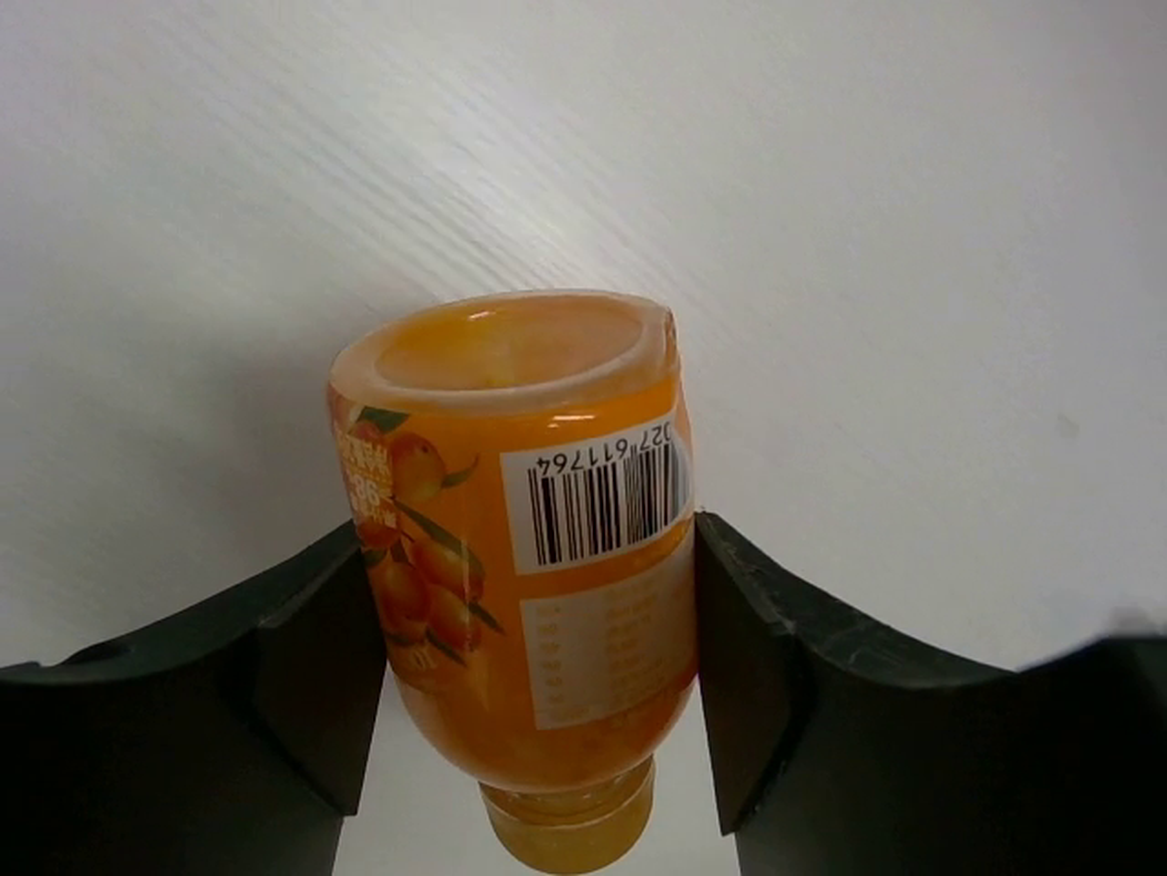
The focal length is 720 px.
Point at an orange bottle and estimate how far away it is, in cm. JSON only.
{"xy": [513, 427], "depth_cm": 9.1}
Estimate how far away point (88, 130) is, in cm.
16.1
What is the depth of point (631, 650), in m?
0.108
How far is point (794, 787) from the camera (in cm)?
7.3
